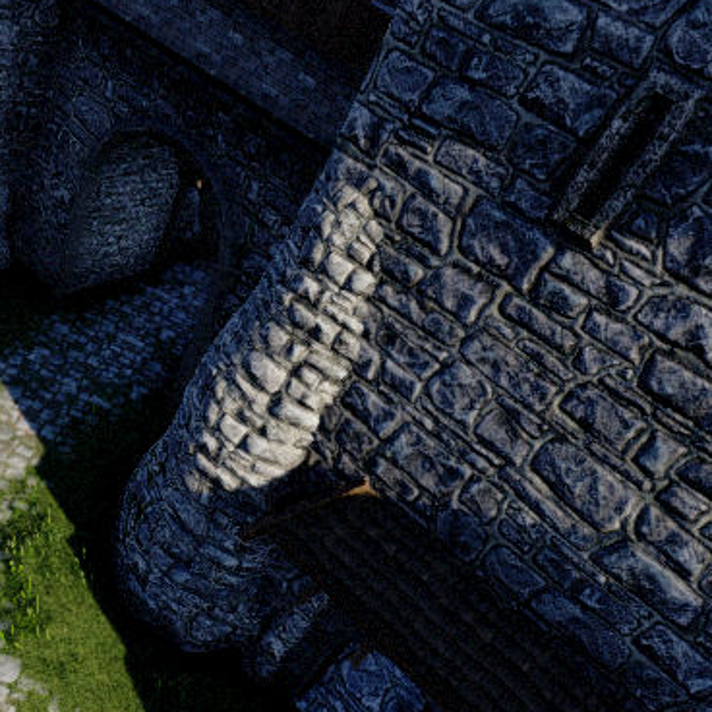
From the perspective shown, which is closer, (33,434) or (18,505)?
(18,505)

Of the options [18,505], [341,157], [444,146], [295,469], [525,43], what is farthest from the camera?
[18,505]

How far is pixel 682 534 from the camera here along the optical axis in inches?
314

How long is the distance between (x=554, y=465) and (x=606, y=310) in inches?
84.6

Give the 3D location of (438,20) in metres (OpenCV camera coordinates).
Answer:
(0.97, -4.02, 7.05)

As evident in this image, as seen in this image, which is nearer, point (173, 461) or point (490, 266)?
point (490, 266)

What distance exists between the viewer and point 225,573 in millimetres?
11486

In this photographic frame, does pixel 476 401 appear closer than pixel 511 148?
No

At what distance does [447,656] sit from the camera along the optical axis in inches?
369

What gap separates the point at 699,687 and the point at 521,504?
9.08ft

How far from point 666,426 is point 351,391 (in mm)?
4041

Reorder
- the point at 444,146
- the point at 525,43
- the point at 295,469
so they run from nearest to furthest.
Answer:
1. the point at 525,43
2. the point at 444,146
3. the point at 295,469

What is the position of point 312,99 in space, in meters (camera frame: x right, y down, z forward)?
(-0.83, -4.86, 11.10)

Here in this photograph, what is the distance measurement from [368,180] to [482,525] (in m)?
4.99

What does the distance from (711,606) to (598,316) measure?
11.8ft

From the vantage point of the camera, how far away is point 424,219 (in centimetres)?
801

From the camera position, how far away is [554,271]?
24.7 feet

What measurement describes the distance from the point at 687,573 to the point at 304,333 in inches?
216

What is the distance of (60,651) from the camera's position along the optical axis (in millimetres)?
11115

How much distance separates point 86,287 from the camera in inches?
717

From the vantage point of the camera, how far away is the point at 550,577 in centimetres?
900

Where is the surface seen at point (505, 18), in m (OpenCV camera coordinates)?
(1.68, -3.82, 6.73)

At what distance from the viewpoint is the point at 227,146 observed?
12.9 metres
